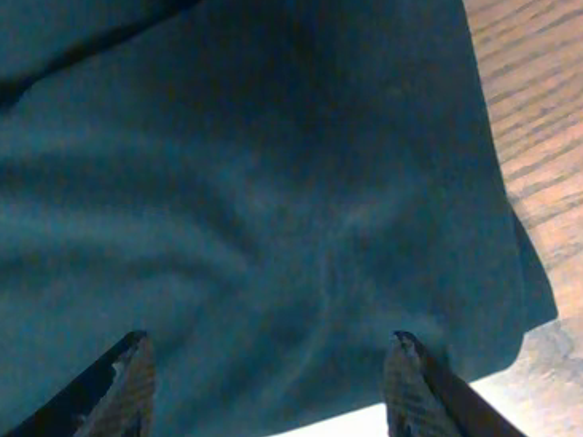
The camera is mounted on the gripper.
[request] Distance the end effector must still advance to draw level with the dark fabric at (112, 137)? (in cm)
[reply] 7.3 cm
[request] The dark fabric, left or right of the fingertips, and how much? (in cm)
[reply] 4.7 cm to the left
